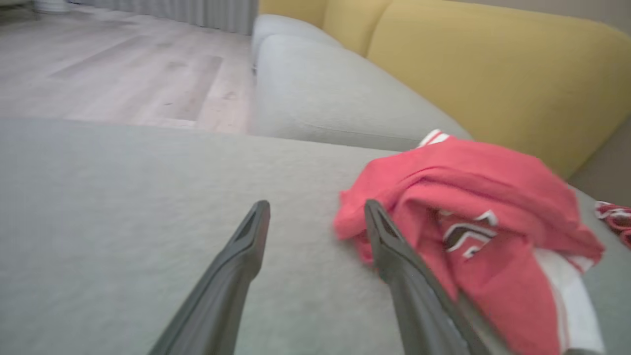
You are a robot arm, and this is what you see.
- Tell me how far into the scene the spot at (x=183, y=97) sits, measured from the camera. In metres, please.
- 1.199 m
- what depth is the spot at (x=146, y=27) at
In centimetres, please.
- 220.9 cm
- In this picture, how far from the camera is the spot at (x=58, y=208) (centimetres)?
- 15.8 cm
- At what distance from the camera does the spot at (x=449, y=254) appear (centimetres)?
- 16.2 cm
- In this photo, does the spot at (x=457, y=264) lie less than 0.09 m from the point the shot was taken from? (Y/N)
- N
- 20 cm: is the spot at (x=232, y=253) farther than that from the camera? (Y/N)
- N
